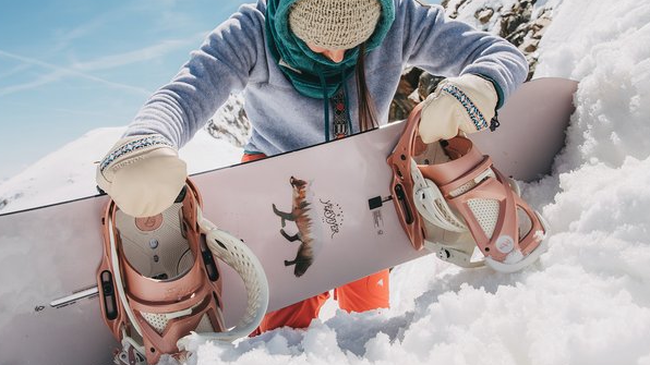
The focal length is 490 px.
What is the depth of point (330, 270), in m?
1.114
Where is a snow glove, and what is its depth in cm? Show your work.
Position in the image: (142, 174)
Opposite edges: (97, 169), (185, 181)
Apparent span = √((185 − 97)² + (181 − 169)²) = 89 px
Physical span ≈ 13.7 cm
Distance from the camera = focal length × physical span / apparent span = 490 × 13.7 / 89 = 75.4 cm
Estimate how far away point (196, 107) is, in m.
0.986
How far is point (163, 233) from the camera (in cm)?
92.0
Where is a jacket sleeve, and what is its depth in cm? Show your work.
Position in the image: (204, 81)
Opposite edges: (127, 135), (260, 14)
Apparent span = √((260 − 127)² + (135 − 14)²) = 180 px
Physical span ≈ 37.3 cm
Distance from the camera = focal length × physical span / apparent span = 490 × 37.3 / 180 = 101.5 cm
